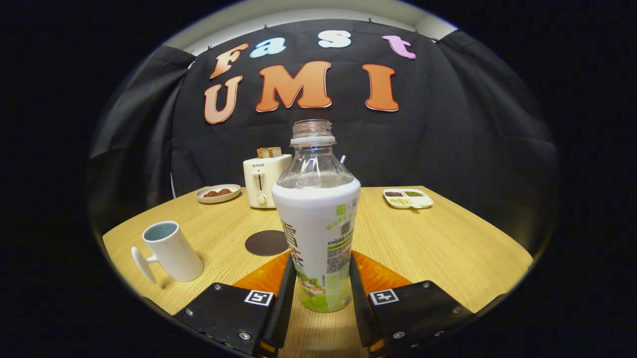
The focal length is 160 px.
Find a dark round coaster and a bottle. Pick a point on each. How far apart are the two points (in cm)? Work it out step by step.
Dark round coaster: at (266, 244), depth ≈ 24.8 cm
Bottle: at (317, 187), depth ≈ 8.3 cm
Gap across the image ≈ 14.6 cm
Depth gap = 24.8 - 8.3 = 16.5 cm
Straight-line distance = √(gap across the image² + depth gap²) = √(14.6² + 16.5²) = 22.0 cm
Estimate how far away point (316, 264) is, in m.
0.099
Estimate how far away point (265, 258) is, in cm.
21.6
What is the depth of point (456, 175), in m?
0.541
